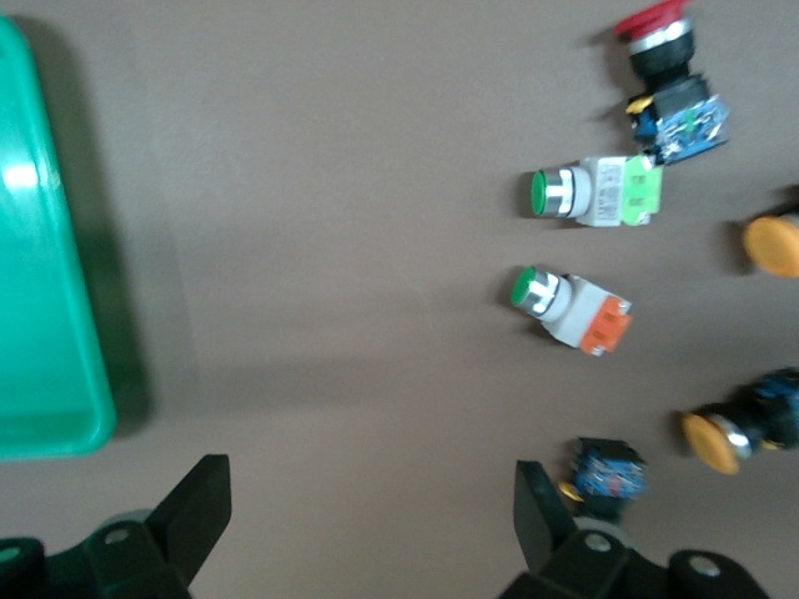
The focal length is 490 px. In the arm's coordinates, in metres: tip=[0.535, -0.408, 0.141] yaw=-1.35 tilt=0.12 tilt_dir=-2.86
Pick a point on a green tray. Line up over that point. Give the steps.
Green tray: pixel (56, 406)
Where the gripper would land: (385, 355)
Gap right in the picture ≈ -0.216 m
Gap up in the picture ≈ -0.031 m
Picture right, in the arm's axes = (cos(yaw), sin(yaw)) = (cos(-1.35), sin(-1.35)) = (0.219, -0.976)
Picture up, in the arm's axes = (-sin(yaw), cos(yaw)) = (0.976, 0.219)
Move = gap right × picture right + gap up × picture up = -0.216 × (0.219, -0.976) + (-0.031) × (0.976, 0.219) = (-0.078, 0.204) m
Target = tip + move = (0.535, -0.408) + (-0.078, 0.204) = (0.457, -0.204) m
Distance to move = √((-0.078)² + 0.204²) = 0.218 m
Already lined up (within 0.02 m)? 0.218 ≥ 0.02, so no
